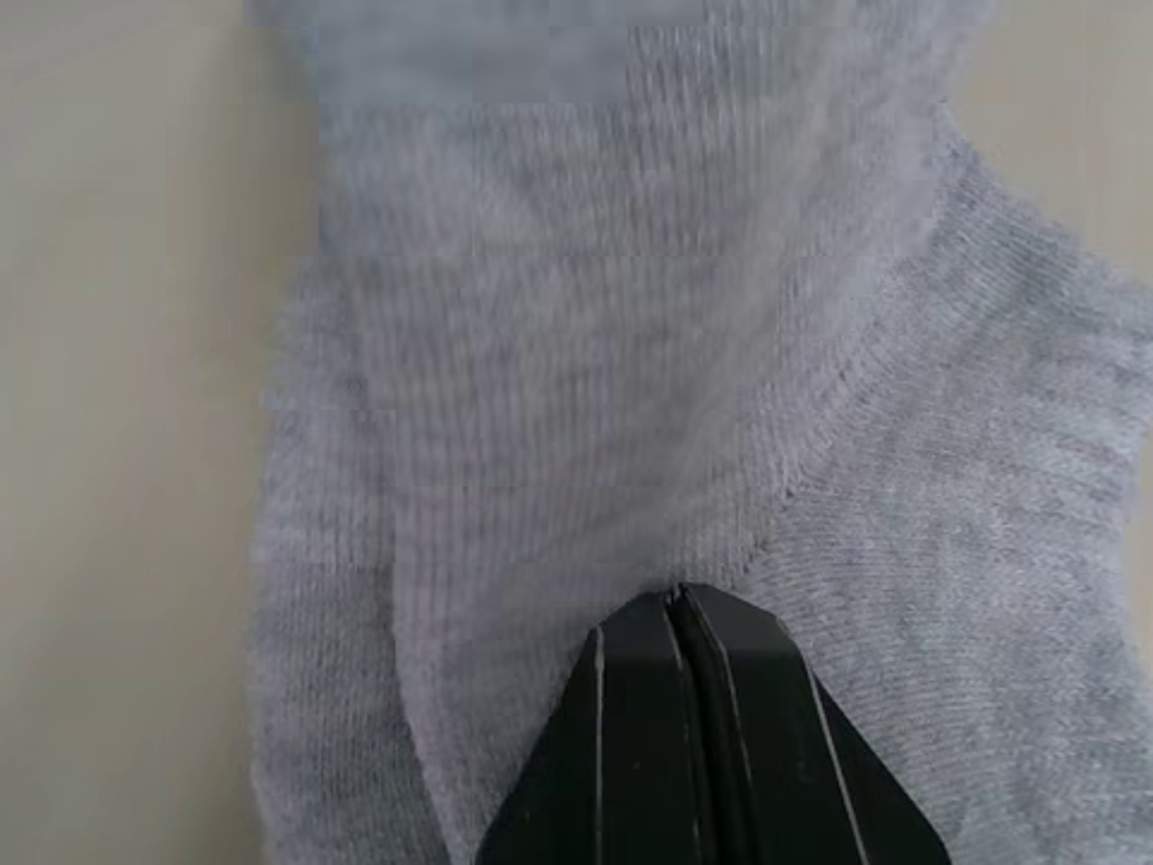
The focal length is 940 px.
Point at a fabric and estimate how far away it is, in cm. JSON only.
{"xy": [677, 298], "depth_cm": 8.4}
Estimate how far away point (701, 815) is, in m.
0.06
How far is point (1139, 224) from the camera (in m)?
0.10
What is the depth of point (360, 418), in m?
0.08
